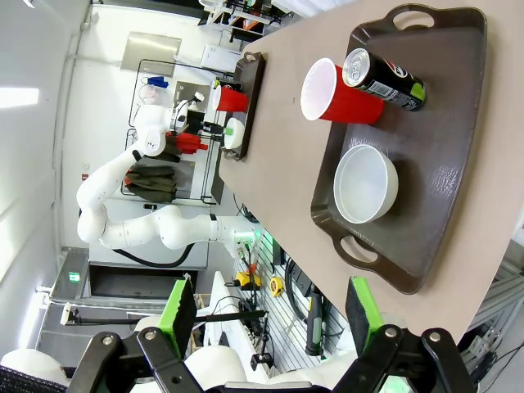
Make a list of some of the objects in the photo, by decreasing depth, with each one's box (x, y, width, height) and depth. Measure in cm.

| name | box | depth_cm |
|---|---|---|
| blue cloth | [147, 77, 22, 11] | 398.2 |
| black soda can | [214, 78, 28, 14] | 109.8 |
| brown serving tray | [221, 52, 44, 108] | 107.1 |
| white bowl | [224, 118, 21, 31] | 102.5 |
| yellow tape measure | [270, 277, 13, 20] | 101.0 |
| red plastic cup | [213, 86, 36, 26] | 100.3 |
| white bowl | [333, 145, 65, 79] | 44.8 |
| red plastic cup | [300, 58, 83, 66] | 41.8 |
| brown serving tray | [311, 4, 176, 290] | 35.2 |
| black soda can | [342, 48, 84, 63] | 31.3 |

